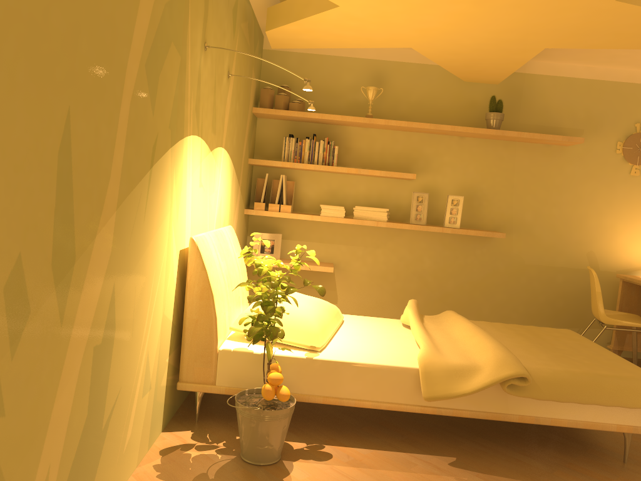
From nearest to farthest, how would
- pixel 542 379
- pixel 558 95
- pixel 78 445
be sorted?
pixel 78 445 → pixel 542 379 → pixel 558 95

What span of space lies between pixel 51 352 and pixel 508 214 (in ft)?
13.2

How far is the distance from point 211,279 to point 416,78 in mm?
2838

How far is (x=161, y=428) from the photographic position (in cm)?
252

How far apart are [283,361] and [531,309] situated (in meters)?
2.93

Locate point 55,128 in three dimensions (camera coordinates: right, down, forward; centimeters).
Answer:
(-62, -26, 131)

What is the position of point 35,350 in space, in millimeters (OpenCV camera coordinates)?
(-672, 260, 1312)

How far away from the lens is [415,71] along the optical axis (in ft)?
15.1

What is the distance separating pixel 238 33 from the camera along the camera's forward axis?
3483 mm

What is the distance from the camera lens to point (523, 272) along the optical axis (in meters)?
4.73

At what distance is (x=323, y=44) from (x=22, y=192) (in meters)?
2.92

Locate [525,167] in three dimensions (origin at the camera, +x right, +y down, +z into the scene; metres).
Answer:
(1.72, -0.61, 4.66)

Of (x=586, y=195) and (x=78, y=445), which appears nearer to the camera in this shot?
(x=78, y=445)

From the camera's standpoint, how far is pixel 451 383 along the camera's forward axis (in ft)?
8.18

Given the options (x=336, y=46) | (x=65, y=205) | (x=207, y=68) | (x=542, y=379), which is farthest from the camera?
(x=336, y=46)

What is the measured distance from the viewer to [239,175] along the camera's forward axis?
402 cm

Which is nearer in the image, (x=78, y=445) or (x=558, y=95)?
(x=78, y=445)

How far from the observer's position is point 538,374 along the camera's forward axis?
8.36 feet

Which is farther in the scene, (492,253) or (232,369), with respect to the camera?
(492,253)

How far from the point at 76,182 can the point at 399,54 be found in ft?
12.1

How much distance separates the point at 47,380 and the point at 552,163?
4.30 metres

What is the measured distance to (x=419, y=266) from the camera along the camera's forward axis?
473 cm

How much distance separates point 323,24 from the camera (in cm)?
331
